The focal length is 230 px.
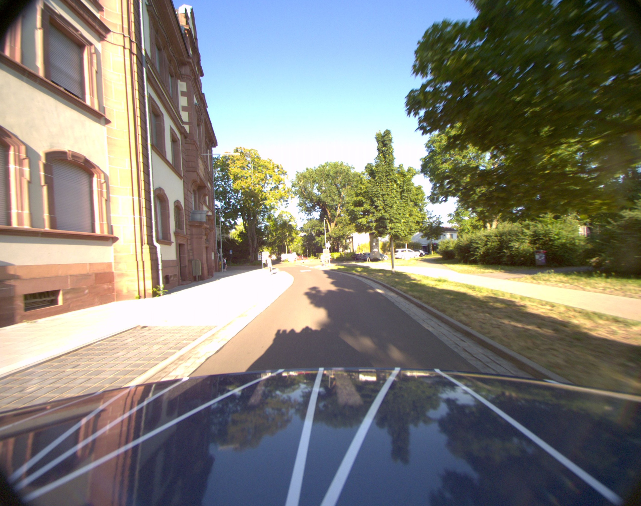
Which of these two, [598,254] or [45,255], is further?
[598,254]

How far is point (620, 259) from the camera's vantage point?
7.22 meters

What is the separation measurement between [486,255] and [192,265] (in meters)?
19.2

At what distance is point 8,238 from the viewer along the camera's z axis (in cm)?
557

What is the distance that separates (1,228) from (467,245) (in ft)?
72.9

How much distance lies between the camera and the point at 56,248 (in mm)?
6584

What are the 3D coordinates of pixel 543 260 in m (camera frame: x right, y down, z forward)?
(10.67, 0.24, 10.83)

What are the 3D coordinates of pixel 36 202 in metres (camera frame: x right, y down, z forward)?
(-7.82, -1.44, 6.17)

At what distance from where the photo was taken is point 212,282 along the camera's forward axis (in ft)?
50.7

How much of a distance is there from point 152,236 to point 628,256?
16742 millimetres

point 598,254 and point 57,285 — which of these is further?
point 598,254

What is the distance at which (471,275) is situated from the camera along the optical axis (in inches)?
491

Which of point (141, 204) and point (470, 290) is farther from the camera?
point (141, 204)

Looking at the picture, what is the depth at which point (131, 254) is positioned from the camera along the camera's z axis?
8511 millimetres

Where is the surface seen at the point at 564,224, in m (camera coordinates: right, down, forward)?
(3.70, -0.47, 3.43)

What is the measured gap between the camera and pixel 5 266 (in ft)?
18.2

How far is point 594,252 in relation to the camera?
8.19 meters

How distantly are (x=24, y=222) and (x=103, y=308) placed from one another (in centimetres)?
329

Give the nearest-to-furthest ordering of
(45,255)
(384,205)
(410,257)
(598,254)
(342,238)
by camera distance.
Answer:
1. (45,255)
2. (598,254)
3. (384,205)
4. (410,257)
5. (342,238)

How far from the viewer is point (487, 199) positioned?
4.10 m

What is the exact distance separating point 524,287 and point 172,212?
16750 millimetres

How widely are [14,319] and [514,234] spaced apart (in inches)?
805

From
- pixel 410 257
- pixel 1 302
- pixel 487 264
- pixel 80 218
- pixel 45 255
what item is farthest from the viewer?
pixel 410 257
